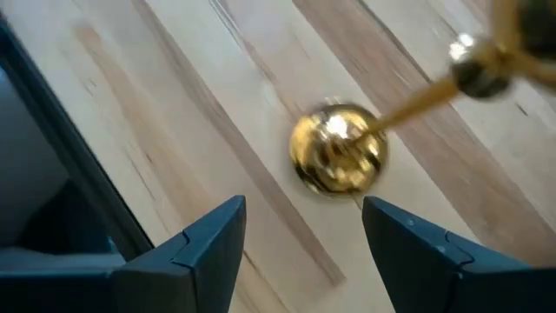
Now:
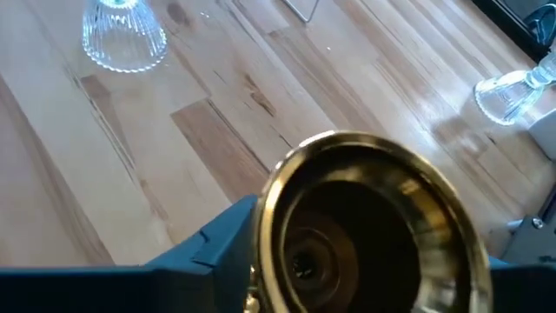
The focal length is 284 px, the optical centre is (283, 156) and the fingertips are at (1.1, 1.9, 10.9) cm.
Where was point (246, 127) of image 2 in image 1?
out of view
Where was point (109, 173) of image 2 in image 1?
[214, 31]
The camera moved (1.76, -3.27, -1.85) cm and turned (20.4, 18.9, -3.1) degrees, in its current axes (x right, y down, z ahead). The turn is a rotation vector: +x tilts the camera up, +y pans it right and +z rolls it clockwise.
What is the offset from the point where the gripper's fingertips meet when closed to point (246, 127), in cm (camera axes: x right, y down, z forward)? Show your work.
Match in image 1: out of view, so can't triangulate
Depth ~ 26.8 cm
Right of the camera = (x - centre x) * depth / focal length = (246 - 283) * 26.8 / 284 = -3.5 cm
Down from the camera = (y - centre y) * depth / focal length = (127 - 156) * 26.8 / 284 = -2.7 cm
From the fingertips = (right, down, depth) - fingertips = (-3.5, -2.7, 26.8) - (1.1, 1.9, 10.9) = (-4.6, -4.6, 15.9) cm
If I closed now, would that point be between the fingertips? no
